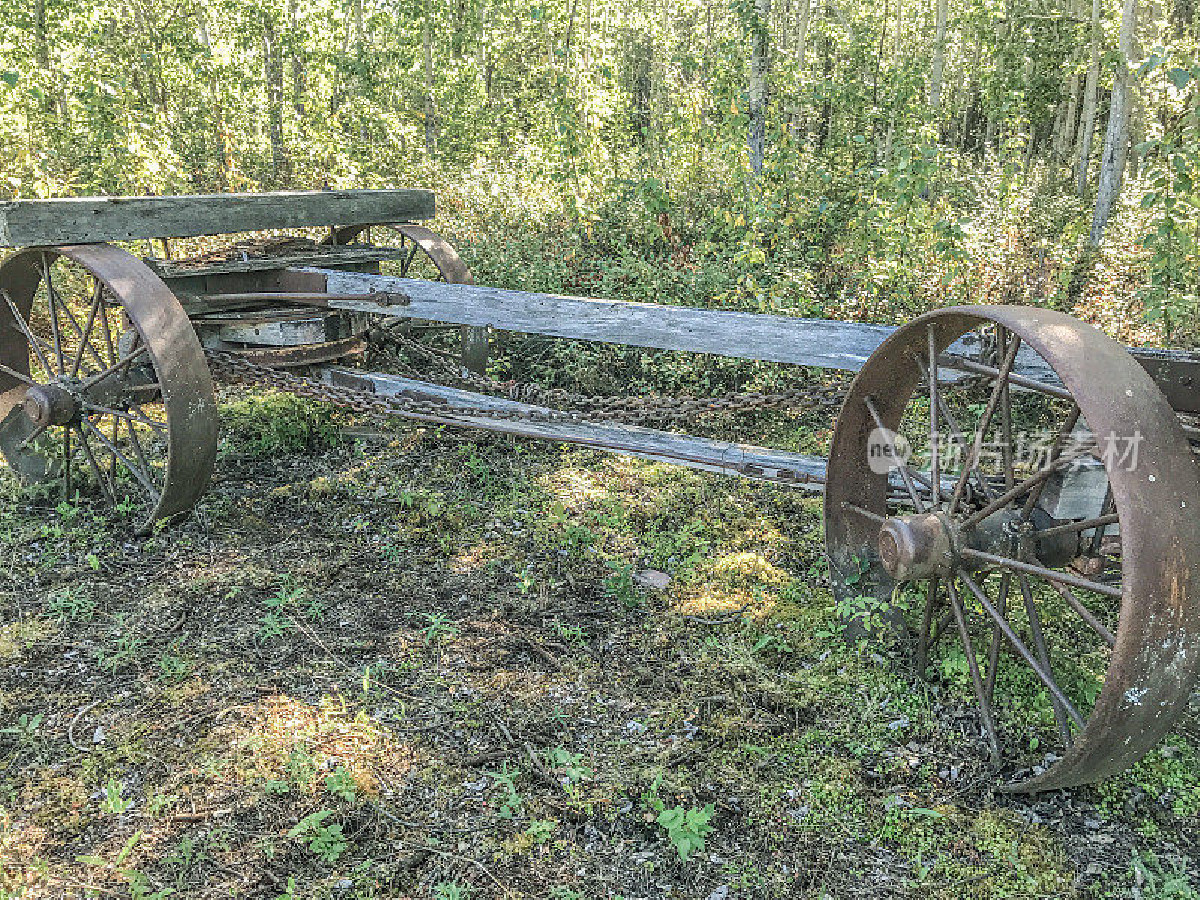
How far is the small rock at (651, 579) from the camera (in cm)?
495.3
